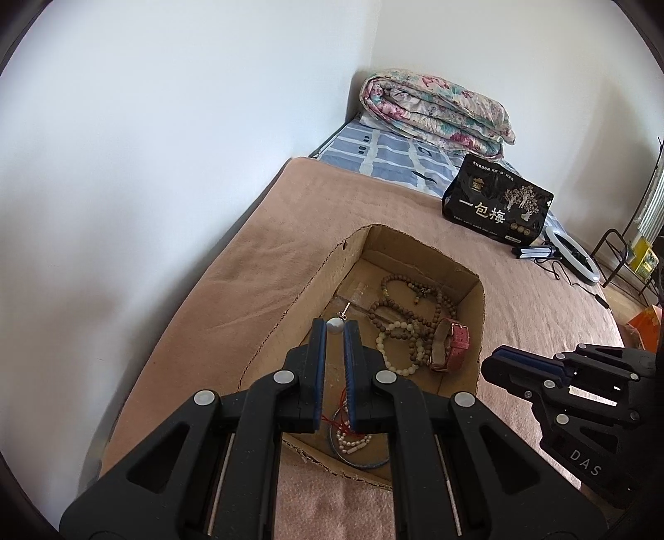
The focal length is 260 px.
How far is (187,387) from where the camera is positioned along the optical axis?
0.19 metres

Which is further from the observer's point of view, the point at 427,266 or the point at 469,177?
the point at 469,177

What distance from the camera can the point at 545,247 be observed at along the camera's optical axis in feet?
1.49

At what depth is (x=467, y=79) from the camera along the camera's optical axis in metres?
1.01

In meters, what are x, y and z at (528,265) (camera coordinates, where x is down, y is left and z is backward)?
(0.007, -0.420, -0.432)

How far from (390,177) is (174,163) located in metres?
0.51

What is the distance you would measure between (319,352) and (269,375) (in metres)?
0.02

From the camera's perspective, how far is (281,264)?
0.32m

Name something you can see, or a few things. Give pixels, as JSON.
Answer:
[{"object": "small pearl stud earring", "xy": [334, 325]}]

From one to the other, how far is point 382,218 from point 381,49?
1273mm

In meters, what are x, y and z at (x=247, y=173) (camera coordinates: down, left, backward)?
(-0.138, 0.133, -0.367)

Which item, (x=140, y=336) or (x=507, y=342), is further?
(x=507, y=342)

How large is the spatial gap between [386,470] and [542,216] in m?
0.54

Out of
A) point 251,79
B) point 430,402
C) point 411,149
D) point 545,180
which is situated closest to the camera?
point 430,402

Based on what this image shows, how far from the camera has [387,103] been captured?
0.90 m

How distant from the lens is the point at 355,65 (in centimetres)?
82.9

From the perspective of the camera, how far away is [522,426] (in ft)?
0.63

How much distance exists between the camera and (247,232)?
352 mm
